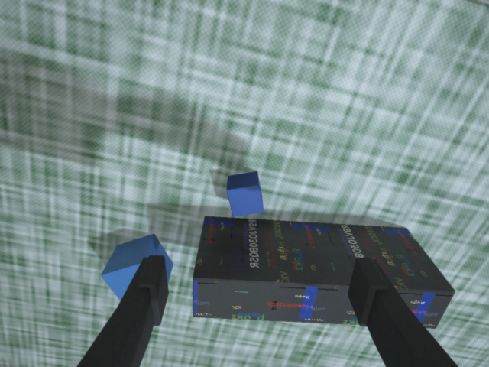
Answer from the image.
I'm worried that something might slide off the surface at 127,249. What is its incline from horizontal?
90 deg.
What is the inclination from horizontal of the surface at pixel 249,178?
90 deg.
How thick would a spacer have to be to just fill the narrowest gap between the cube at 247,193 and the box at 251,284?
0.5 in.
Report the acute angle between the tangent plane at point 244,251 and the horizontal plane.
90 deg.
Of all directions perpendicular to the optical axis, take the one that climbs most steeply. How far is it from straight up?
62 deg.
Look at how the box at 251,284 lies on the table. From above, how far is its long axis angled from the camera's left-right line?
4 deg.
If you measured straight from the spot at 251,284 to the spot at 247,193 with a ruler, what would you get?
2.1 in.
